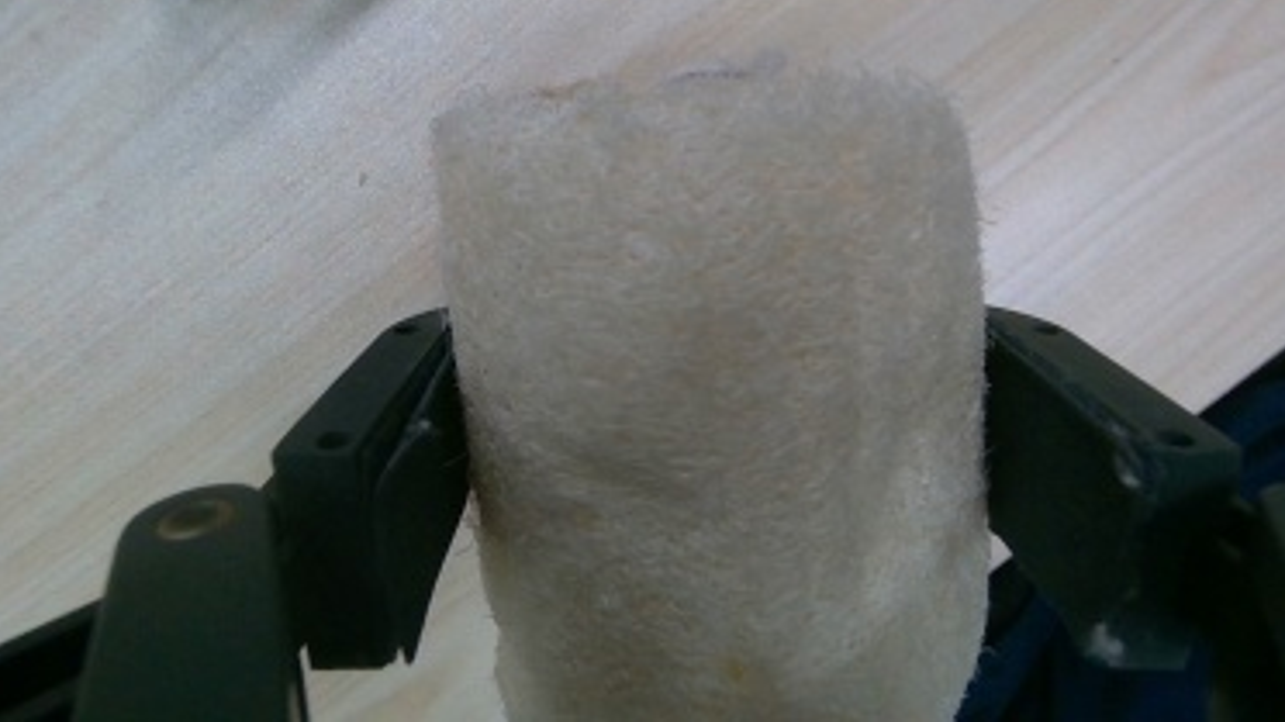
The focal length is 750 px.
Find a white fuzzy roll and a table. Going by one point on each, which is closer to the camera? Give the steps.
White fuzzy roll: pixel (709, 395), depth ≈ 7.0 cm
Table: pixel (136, 240), depth ≈ 13.1 cm
Comparison: 7.0 < 13.1
Closer: white fuzzy roll
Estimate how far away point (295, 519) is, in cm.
6.6
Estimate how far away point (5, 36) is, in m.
0.120
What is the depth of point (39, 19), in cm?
12.0
